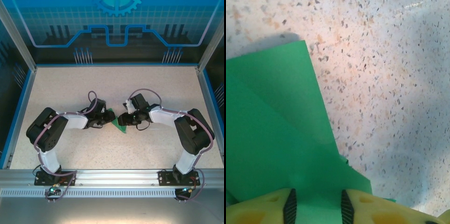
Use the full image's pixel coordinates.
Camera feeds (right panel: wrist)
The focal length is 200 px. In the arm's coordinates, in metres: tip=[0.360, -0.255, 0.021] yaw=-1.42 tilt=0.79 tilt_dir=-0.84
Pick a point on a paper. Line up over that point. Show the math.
Paper: pixel (253, 135)
Spot straight below the gripper: (307, 192)
Error right in the picture ≈ -0.026 m
Error up in the picture ≈ 0.030 m
Picture right, in the arm's axes = (cos(yaw), sin(yaw)) = (cos(-1.42), sin(-1.42)) = (0.150, -0.989)
Picture up, in the arm's axes = (-sin(yaw), cos(yaw)) = (0.989, 0.150)
Move = error right × picture right + error up × picture up = -0.026 × (0.150, -0.989) + 0.030 × (0.989, 0.150) = (0.026, 0.030) m
New position = tip + move = (0.360, -0.255) + (0.026, 0.030) = (0.386, -0.225) m
Distance to move = √(0.026² + 0.030²) = 0.040 m
Lined up already (within 0.02 m)? 0.040 ≥ 0.02, so no
